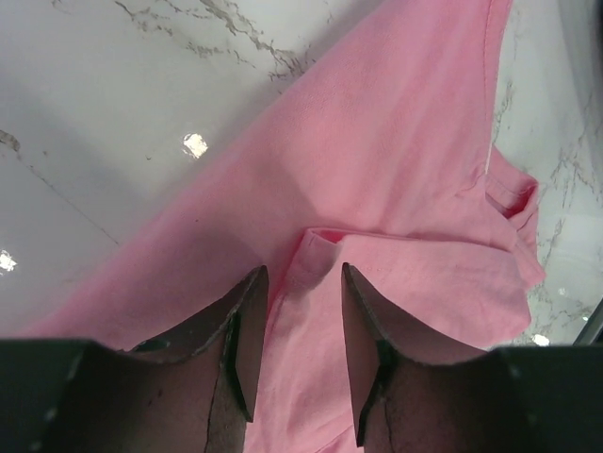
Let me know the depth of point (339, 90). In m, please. 0.144 m
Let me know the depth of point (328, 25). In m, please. 0.151 m
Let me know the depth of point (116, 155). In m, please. 0.121 m
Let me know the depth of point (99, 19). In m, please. 0.110 m
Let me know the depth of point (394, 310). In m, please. 0.101 m
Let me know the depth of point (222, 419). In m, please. 0.077 m
